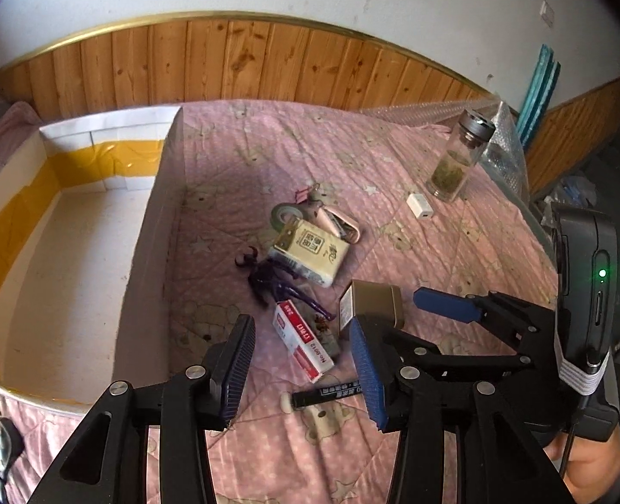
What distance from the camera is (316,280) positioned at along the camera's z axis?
28.2 centimetres

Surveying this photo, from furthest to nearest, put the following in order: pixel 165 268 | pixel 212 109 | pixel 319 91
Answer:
1. pixel 319 91
2. pixel 212 109
3. pixel 165 268

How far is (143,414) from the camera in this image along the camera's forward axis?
0.198ft

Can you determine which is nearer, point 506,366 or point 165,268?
point 506,366

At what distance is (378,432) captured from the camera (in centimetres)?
19.7

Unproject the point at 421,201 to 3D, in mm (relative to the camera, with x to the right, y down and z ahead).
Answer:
(186, -83, 413)

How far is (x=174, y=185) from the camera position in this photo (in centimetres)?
24.2

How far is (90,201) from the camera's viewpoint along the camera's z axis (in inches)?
10.82

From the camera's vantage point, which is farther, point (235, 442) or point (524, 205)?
point (524, 205)

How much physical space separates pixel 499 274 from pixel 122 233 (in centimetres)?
56.6

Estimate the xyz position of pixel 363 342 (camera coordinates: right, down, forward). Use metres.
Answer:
(0.021, 0.035, 0.098)

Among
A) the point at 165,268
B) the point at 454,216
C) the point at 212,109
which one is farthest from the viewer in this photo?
the point at 212,109

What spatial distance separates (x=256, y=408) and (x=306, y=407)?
43mm

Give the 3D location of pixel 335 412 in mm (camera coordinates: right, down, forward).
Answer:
(24, 141, 204)

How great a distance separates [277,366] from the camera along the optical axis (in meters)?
0.220

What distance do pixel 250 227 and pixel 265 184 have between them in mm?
89

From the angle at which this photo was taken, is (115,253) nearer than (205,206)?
Yes

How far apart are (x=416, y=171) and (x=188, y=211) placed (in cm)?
45.3

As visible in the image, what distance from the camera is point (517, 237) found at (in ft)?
1.566

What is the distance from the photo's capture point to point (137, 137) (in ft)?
0.830

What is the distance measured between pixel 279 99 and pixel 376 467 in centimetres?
71.3

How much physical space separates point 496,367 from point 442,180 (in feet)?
1.469

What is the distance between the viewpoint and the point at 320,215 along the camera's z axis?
1.092 ft
